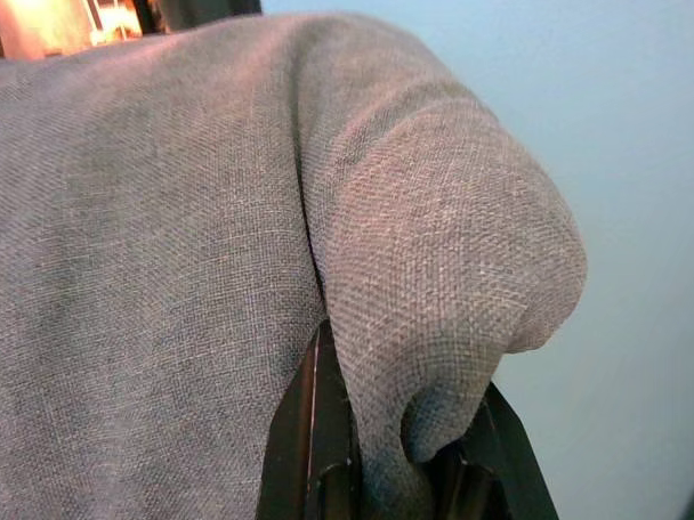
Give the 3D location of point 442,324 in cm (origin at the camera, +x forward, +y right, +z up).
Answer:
(6.1, 1.3, -0.9)

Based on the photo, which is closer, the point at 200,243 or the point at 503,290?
the point at 503,290

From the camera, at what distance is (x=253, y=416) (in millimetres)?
91

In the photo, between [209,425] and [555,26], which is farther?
[555,26]

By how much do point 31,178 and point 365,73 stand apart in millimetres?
87

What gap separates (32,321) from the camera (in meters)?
0.10

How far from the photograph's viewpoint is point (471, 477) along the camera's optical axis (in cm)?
6.4

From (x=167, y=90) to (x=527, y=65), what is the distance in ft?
0.92

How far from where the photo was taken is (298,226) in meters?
0.10

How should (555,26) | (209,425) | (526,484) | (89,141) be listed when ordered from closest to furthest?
(526,484) → (209,425) → (89,141) → (555,26)

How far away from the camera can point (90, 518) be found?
0.309ft

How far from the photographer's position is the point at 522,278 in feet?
0.22

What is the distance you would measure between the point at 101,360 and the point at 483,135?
0.09 m

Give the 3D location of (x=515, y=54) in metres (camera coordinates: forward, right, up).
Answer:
(0.319, 0.116, 0.142)

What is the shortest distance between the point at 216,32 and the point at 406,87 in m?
0.07

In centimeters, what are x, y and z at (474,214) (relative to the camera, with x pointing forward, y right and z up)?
(7.0, 1.9, 0.7)

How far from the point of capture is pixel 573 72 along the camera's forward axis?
319mm

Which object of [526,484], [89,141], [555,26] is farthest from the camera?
[555,26]

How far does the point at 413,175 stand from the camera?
0.08 meters

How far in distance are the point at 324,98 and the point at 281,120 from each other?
12 mm

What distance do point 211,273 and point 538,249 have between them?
6.5cm

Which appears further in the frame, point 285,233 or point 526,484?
point 285,233

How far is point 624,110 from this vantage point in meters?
0.33
